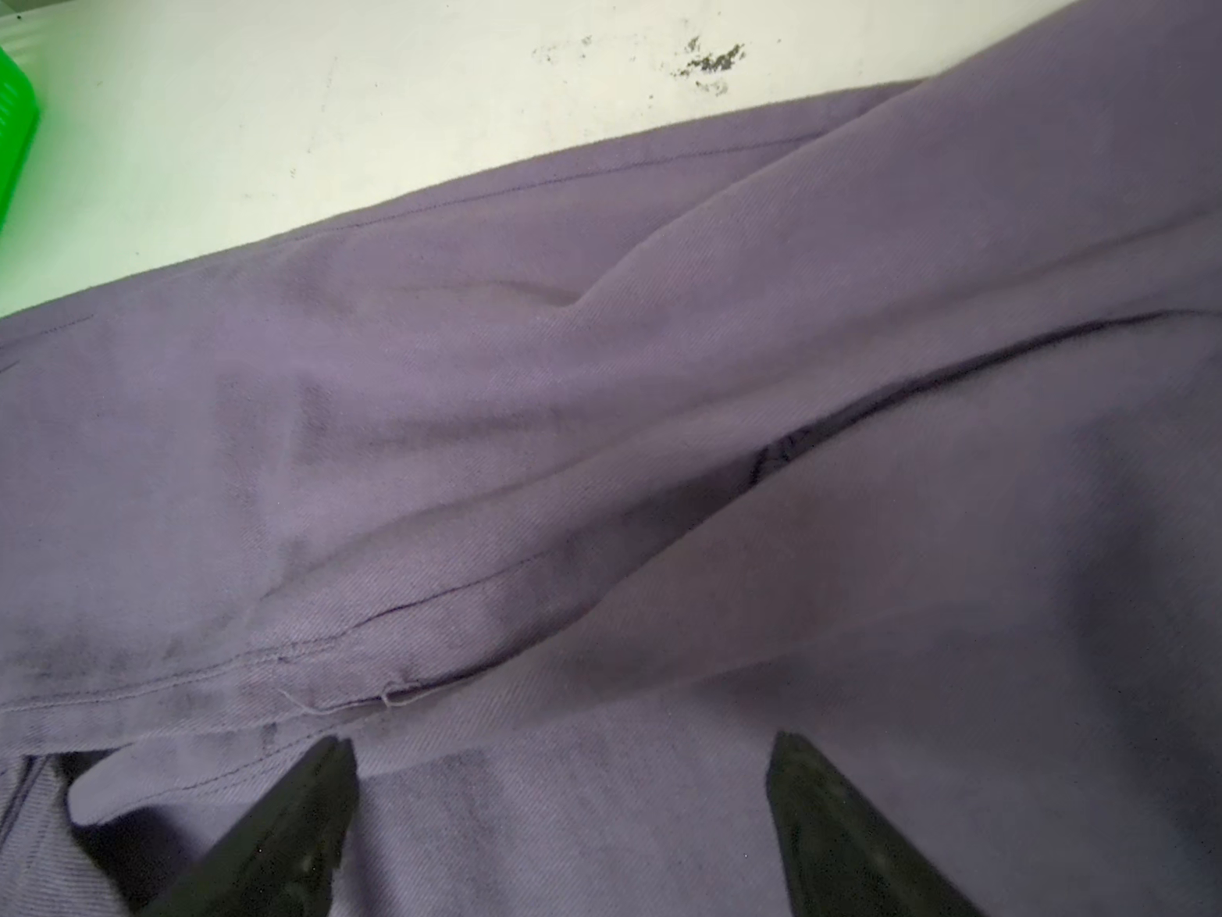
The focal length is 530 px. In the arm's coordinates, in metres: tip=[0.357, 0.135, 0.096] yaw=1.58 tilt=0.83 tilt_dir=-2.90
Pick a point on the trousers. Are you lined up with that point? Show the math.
Trousers: at (625, 454)
Spot straight below the gripper: (621, 721)
Offset right in the picture ≈ 0.007 m
Offset up in the picture ≈ 0.074 m
Picture right, in the arm's axes = (cos(yaw), sin(yaw)) = (cos(1.58), sin(1.58)) = (-0.009, 1.000)
Picture up, in the arm's axes = (-sin(yaw), cos(yaw)) = (-1.000, -0.009)
Move = offset right · picture right + offset up · picture up = 0.007 · (-0.009, 1.000) + 0.074 · (-1.000, -0.009) = (-0.074, 0.006) m
Target = tip + move = (0.357, 0.135) + (-0.074, 0.006) = (0.283, 0.141) m
Distance to move = √((-0.074)² + 0.006²) = 0.074 m
Lined up (within 0.02 m)? 0.074 ≥ 0.02, so no
